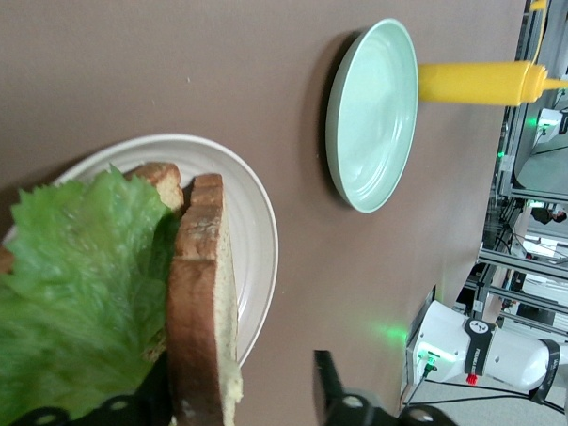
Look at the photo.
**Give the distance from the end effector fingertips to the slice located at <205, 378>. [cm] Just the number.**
2.9

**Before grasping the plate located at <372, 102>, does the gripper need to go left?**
No.

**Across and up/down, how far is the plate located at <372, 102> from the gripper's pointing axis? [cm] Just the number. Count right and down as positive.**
(12.7, -18.4)

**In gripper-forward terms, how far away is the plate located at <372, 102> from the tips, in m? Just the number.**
0.267

